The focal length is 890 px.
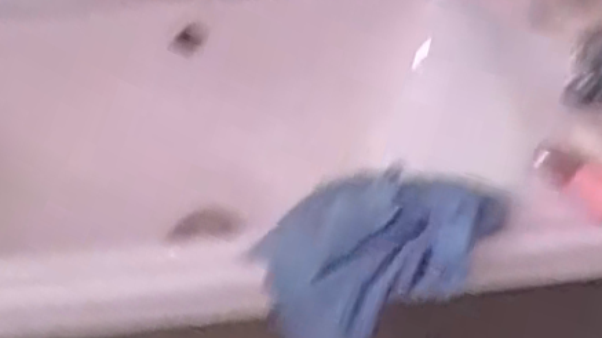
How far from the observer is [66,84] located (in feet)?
2.548

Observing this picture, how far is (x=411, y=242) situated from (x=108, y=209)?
39.9 centimetres

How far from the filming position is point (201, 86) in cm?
77.7

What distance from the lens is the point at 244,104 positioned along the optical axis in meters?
0.776

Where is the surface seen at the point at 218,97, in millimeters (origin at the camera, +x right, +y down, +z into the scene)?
(-72, -62, 778)

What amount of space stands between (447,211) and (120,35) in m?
0.397

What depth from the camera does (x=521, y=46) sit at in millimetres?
671

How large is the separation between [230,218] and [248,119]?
0.096 metres

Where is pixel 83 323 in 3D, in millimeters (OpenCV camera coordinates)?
(-121, 86, 507)

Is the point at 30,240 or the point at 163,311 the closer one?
the point at 163,311

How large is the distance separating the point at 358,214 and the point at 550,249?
0.114 m

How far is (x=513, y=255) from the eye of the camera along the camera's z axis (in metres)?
0.505

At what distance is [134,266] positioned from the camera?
0.517 m

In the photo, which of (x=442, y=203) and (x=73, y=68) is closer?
(x=442, y=203)

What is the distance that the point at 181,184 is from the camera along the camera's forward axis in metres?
0.804

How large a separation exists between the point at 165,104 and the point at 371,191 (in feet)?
1.102

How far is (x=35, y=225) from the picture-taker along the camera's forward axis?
784mm

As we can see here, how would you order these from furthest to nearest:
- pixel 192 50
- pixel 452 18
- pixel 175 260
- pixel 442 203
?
pixel 192 50, pixel 452 18, pixel 175 260, pixel 442 203

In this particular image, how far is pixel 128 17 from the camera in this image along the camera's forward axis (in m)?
0.757

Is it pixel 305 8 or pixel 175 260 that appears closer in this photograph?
pixel 175 260

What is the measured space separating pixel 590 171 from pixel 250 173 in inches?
13.50

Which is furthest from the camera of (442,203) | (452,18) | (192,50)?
(192,50)

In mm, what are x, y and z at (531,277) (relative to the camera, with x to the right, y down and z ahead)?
(134, 64, 514)
